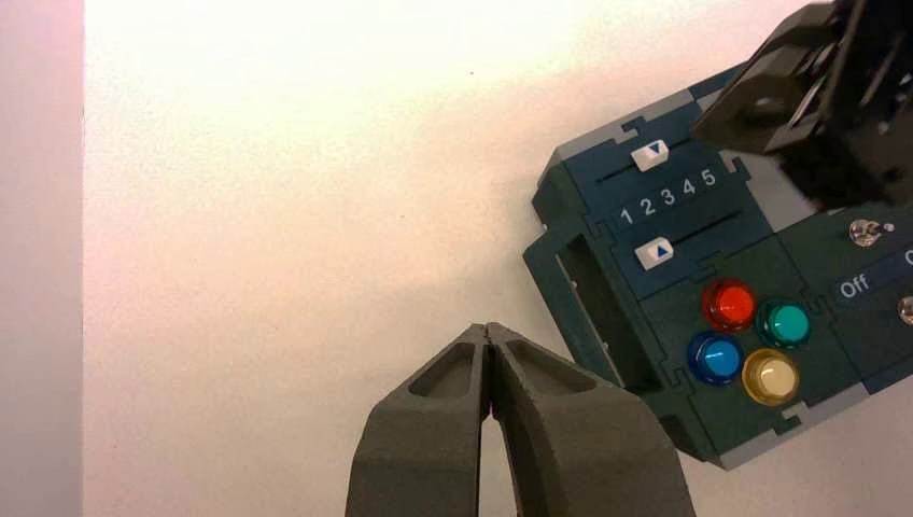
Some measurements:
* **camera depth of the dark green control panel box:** 285mm
